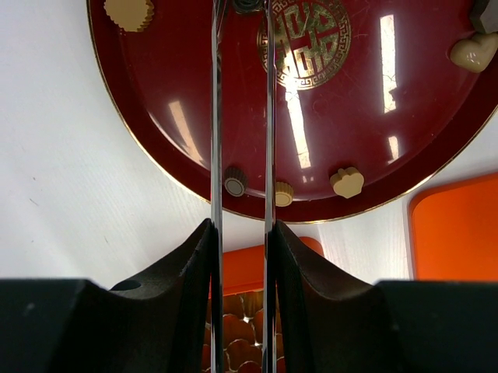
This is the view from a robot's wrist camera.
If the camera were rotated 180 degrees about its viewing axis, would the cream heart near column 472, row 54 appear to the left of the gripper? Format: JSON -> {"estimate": "yes"}
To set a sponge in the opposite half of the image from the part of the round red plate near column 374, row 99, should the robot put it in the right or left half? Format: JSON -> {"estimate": "left"}
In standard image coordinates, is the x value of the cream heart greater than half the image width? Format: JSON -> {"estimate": "yes"}
